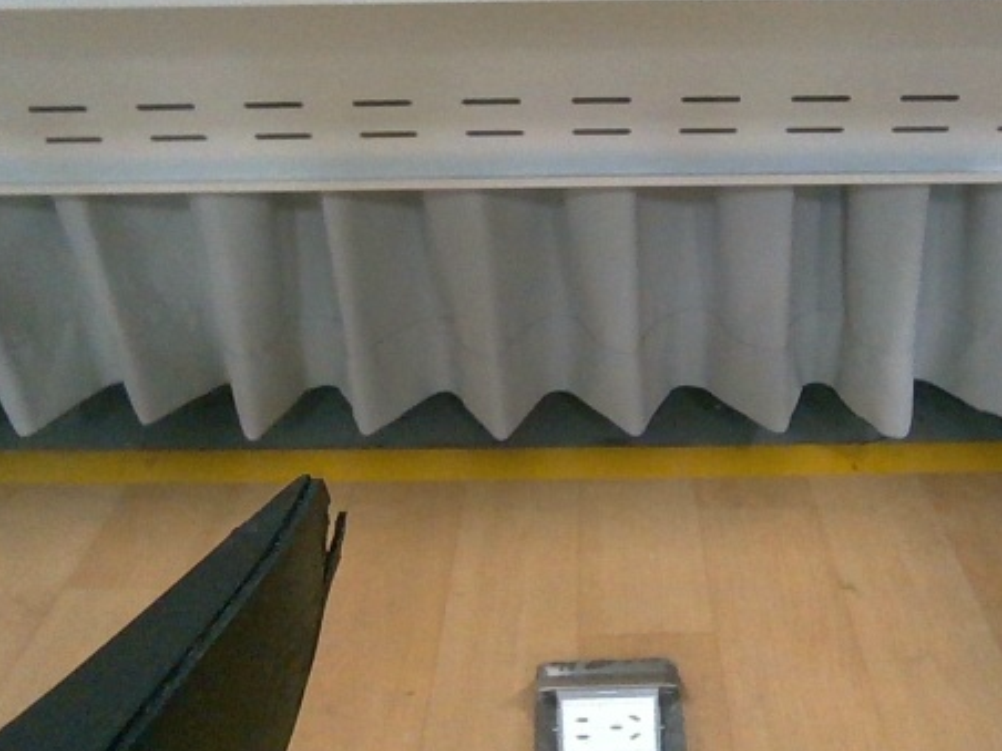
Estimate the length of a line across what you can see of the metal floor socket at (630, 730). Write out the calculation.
Physical size ≈ 11.2 cm
Opposite edges: (535, 734), (683, 728)
Size in the image = √((683 - 535)² + (734 - 728)²) = 148 px
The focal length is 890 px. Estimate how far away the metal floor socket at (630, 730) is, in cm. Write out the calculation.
Distance from the camera = focal length × physical size / size in the image = 890 × 11.2 / 148 = 67.4 cm
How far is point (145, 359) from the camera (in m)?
0.91
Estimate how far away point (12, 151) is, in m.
0.76
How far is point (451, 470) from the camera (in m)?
0.93
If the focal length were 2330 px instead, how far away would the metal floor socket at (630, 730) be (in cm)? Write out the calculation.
Distance from the camera = focal length × physical size / size in the image = 2330 × 11.2 / 148 = 176.3 cm
